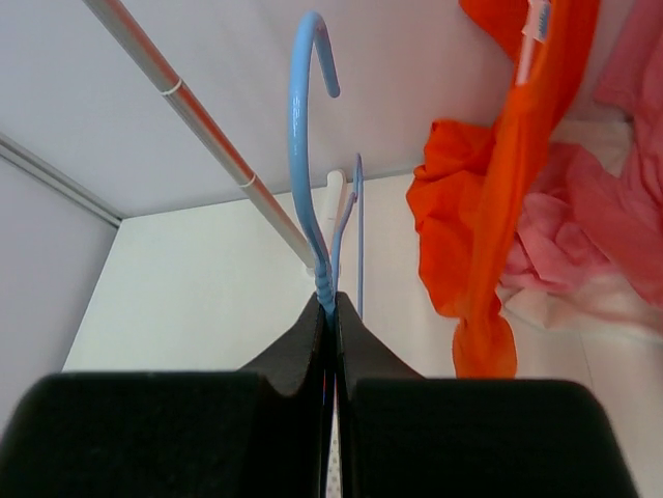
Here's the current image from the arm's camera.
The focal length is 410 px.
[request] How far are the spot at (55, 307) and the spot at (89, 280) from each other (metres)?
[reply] ~0.090 m
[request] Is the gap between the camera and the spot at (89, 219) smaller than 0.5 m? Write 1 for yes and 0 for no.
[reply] 0
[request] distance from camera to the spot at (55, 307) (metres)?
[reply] ~0.795 m
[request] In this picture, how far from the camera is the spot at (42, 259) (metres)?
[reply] ~0.781 m
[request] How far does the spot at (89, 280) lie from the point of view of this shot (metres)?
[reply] ~0.867 m
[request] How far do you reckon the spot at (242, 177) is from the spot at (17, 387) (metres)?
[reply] ~0.649 m
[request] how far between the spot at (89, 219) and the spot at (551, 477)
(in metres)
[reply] ~1.017 m
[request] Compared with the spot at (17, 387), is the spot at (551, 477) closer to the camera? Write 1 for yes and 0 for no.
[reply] 1
